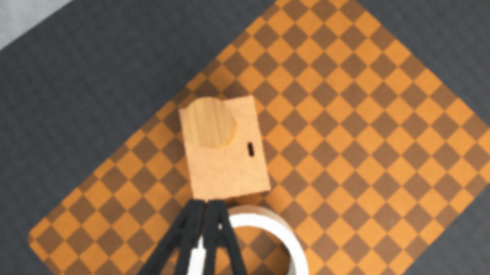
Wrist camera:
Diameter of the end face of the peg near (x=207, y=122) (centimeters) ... 2.7 centimeters
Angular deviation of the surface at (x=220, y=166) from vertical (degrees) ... 90 degrees
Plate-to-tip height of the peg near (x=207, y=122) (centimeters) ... 6.5 centimeters
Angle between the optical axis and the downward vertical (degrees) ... 3 degrees
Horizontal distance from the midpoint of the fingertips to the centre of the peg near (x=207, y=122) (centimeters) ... 3.7 centimeters
